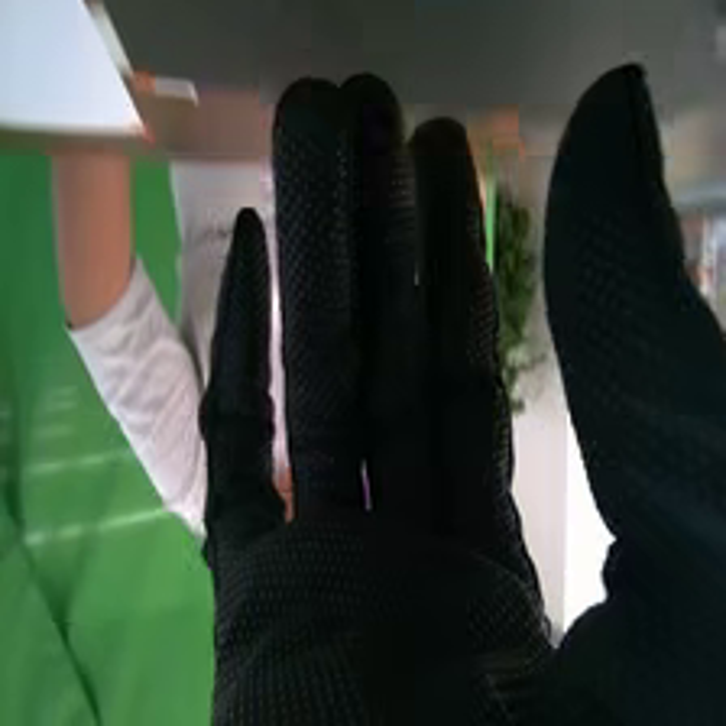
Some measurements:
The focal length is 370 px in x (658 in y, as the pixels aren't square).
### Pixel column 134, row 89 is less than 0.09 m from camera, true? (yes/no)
no

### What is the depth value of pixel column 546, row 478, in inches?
Around 98.0 in.

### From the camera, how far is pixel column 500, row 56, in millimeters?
I'd estimate 196 mm.

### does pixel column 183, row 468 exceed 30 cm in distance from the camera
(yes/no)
yes

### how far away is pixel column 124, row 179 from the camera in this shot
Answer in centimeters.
About 44.6 cm from the camera.

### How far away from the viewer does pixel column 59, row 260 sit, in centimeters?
Roughly 43.5 cm from the viewpoint.

